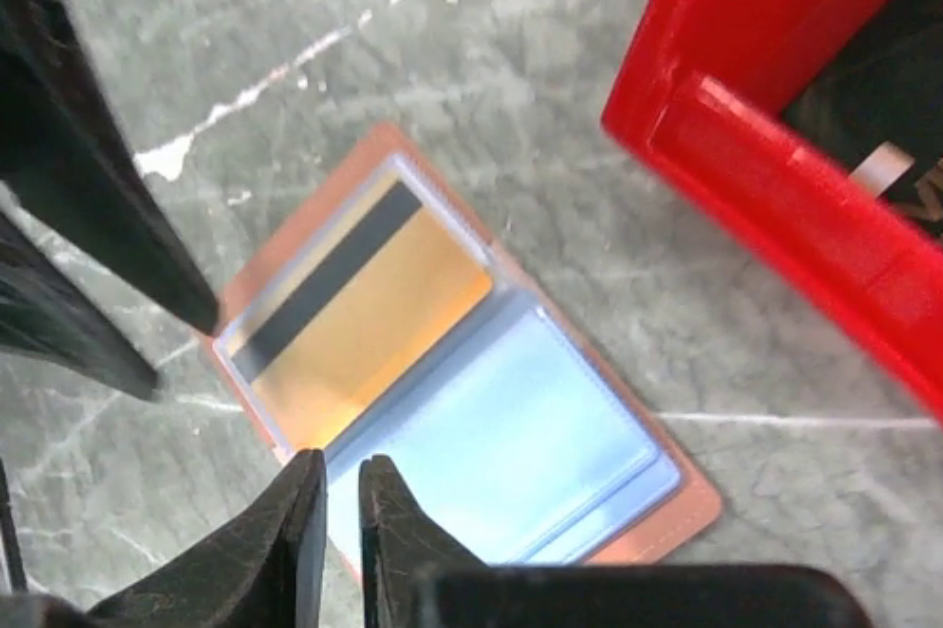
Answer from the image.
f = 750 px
left or right for the red bin at pixel column 756, row 6
right
The red bin at pixel column 756, row 6: still ahead of the fingertips after they advance 5.9 cm in the direction they face?
yes
